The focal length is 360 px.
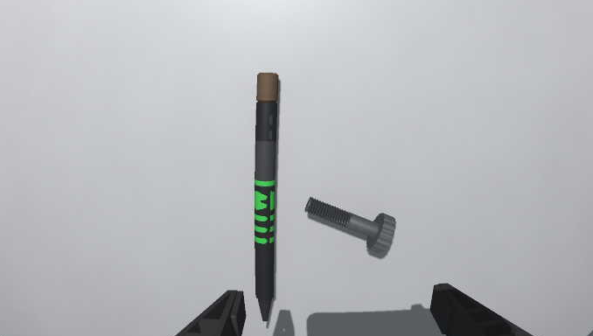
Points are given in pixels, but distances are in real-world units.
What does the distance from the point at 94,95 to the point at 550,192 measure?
263 mm

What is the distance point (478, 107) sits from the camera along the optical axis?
167 millimetres

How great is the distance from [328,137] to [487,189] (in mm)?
91

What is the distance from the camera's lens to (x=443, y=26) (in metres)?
0.159

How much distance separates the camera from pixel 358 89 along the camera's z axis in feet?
0.550

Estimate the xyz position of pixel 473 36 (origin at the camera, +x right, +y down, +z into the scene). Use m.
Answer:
(0.089, -0.068, 0.159)

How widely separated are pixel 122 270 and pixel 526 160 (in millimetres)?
241

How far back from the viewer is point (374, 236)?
168 mm

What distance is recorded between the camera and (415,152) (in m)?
0.173

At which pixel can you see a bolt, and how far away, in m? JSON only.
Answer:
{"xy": [352, 221], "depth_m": 0.167}

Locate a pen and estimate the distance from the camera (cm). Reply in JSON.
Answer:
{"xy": [265, 189], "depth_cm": 16.9}

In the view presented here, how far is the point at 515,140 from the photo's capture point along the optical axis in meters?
0.169

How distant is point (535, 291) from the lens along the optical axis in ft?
0.615

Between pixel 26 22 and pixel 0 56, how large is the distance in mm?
30

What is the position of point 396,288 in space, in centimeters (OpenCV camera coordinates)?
(5.6, 6.7, 18.8)

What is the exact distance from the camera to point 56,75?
17.0 cm
